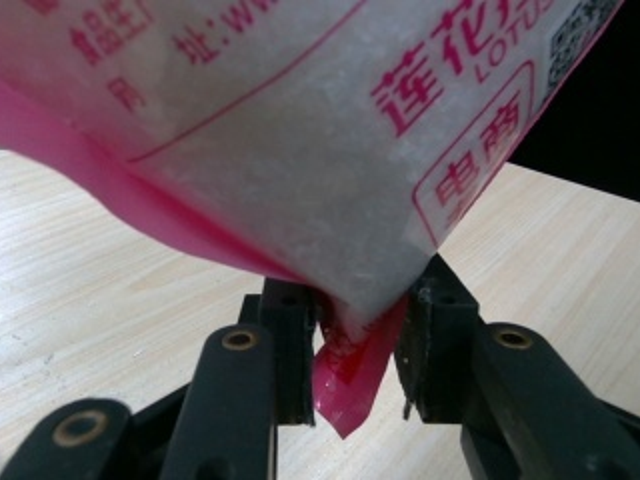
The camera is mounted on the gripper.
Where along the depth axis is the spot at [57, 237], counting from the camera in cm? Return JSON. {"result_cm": 24.1}
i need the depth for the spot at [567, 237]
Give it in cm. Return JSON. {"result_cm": 24.0}
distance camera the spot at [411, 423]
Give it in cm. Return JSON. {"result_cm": 15.0}
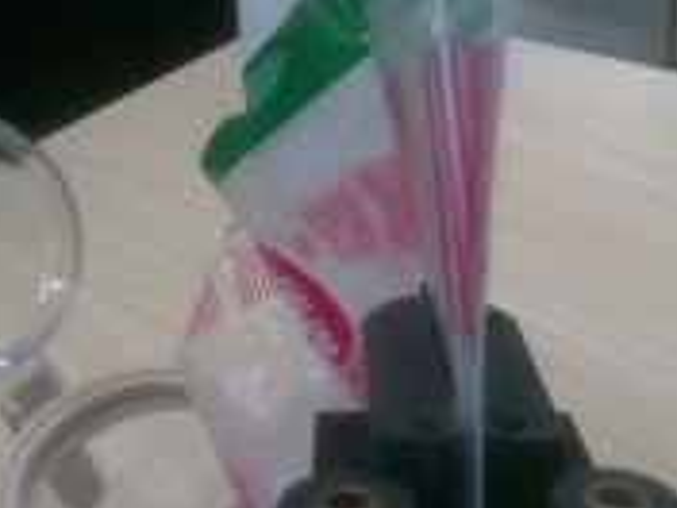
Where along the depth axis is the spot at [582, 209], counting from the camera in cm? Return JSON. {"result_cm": 43.2}
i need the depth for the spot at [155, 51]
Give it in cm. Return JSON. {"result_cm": 98.5}
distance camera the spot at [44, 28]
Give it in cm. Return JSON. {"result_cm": 90.5}
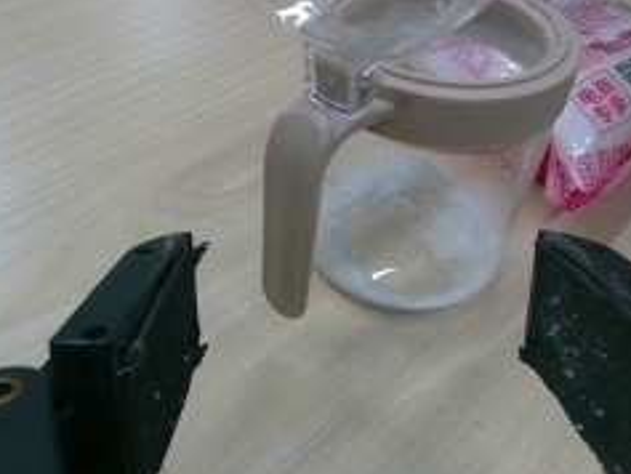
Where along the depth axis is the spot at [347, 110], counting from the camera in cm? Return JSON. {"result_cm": 13.9}
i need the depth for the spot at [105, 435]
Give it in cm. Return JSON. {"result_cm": 7.0}
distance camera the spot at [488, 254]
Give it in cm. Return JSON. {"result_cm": 19.6}
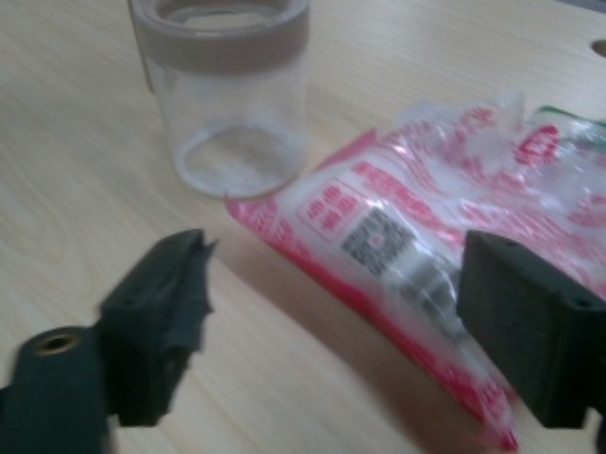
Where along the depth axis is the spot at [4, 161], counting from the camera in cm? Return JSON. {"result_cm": 25.0}
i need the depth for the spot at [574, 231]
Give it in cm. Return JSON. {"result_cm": 15.9}
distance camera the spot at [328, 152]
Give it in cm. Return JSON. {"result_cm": 26.1}
